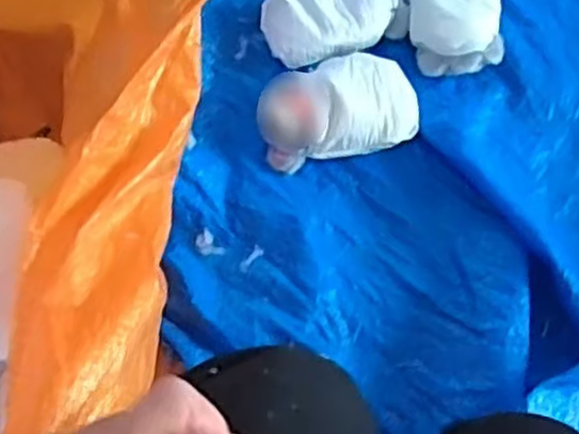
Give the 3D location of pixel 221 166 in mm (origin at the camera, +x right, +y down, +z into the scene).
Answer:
(-79, -58, 923)

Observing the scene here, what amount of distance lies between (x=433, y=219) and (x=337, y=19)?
0.271m

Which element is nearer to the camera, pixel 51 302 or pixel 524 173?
pixel 51 302

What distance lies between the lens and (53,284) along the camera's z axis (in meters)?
0.690

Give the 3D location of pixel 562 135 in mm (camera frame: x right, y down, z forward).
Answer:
(327, -97, 929)

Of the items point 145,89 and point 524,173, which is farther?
point 524,173

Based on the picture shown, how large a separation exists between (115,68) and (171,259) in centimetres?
21.2

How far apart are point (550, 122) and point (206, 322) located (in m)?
0.471

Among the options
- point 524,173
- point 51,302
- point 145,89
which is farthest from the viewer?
point 524,173

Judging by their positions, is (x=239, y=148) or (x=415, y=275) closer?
(x=415, y=275)

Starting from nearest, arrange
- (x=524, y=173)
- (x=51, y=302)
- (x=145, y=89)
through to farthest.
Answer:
(x=51, y=302) < (x=145, y=89) < (x=524, y=173)

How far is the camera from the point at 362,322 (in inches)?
32.84

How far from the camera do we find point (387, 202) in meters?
0.912

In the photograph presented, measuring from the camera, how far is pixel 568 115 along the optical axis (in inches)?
37.13

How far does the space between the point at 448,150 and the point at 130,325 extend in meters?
0.427

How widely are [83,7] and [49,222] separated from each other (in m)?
0.288

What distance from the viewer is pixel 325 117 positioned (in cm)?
89.8

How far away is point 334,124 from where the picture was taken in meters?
0.901

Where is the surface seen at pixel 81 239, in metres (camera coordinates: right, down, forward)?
(-0.185, 0.020, 0.716)

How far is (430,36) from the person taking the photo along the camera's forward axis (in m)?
0.953

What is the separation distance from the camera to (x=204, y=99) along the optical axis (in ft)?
3.128

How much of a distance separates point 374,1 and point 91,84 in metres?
0.355

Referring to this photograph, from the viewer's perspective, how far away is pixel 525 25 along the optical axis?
999 mm
